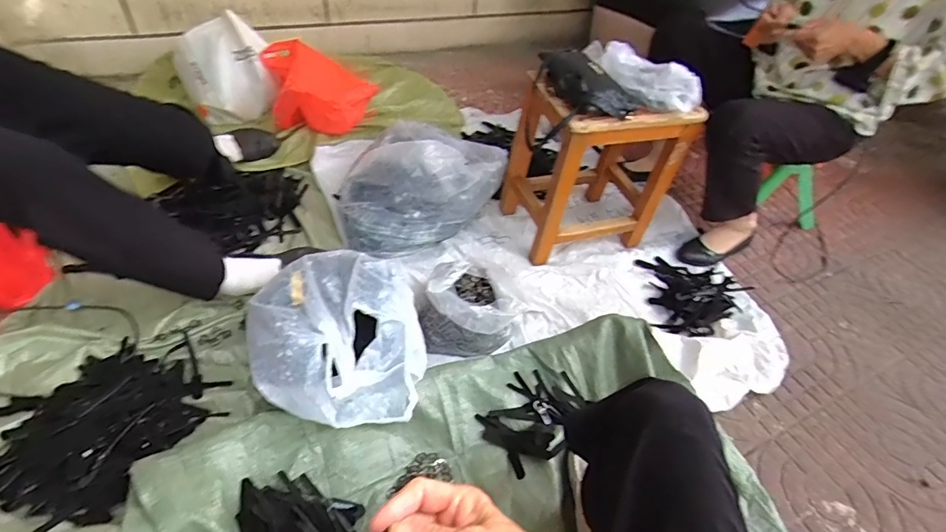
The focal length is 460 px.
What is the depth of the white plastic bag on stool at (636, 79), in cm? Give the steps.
Edges: (583, 51), (702, 98)
True size across the view ≈ 26.1 cm
Size in the image = √((702 − 583)² + (98 − 51)²) = 128 px
Distance = focal length × true size / size in the image = 460 × 26.1 / 128 = 93.8 cm
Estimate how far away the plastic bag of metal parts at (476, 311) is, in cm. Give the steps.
Edges: (418, 308), (522, 308)
True size across the view ≈ 20.8 cm
Size in the image = 522 − 418 = 104 px
Distance = focal length × true size / size in the image = 460 × 20.8 / 104 = 92.0 cm
